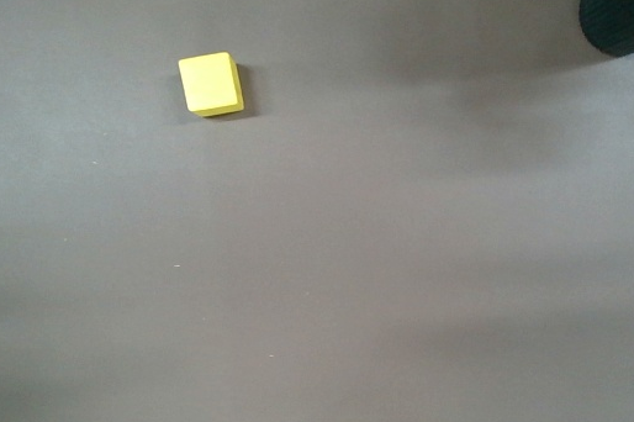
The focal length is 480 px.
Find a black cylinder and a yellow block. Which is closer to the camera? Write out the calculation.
Black cylinder: pixel (632, 11), depth ~ 40.1 cm
Yellow block: pixel (210, 77), depth ~ 45.5 cm
Compare the depths: 40.1 < 45.5
Closer: black cylinder
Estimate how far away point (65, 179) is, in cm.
52.8
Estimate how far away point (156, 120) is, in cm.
51.4
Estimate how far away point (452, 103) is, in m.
0.51
